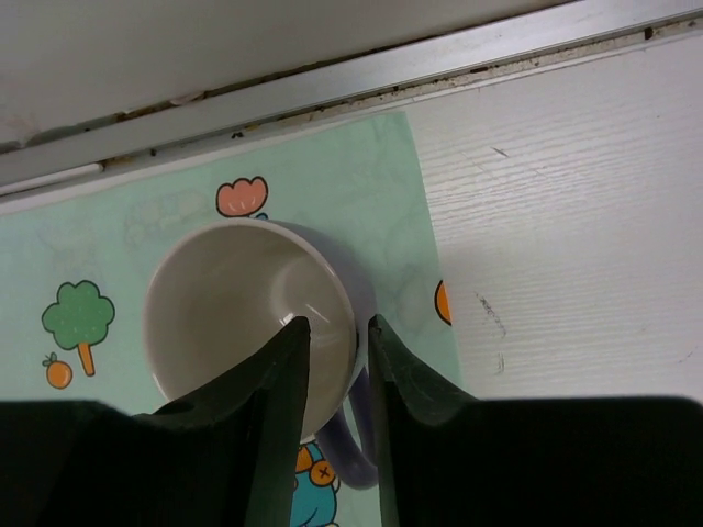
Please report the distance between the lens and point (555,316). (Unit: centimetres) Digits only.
23.1
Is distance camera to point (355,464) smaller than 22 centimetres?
Yes
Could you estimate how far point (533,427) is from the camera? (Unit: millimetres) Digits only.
32
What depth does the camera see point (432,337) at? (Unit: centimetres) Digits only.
24.1
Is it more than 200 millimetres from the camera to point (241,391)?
No
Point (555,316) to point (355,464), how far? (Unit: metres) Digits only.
0.133
